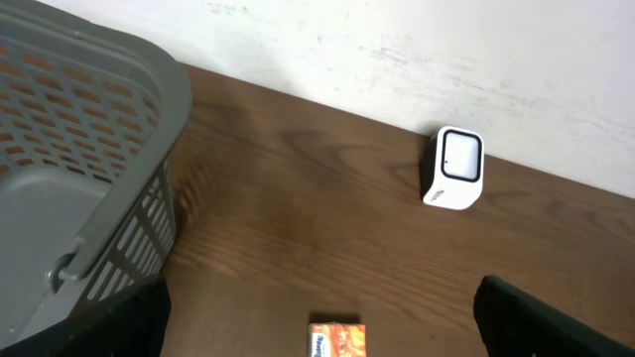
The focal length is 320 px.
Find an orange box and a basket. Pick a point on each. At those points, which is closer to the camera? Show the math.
Orange box: pixel (338, 340), depth ~ 40.3 cm
Basket: pixel (86, 248), depth ~ 17.8 cm
Compare the depths: 17.8 < 40.3
Answer: basket
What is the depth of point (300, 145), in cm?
57.3
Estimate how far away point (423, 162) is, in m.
0.605
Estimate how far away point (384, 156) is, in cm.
60.0
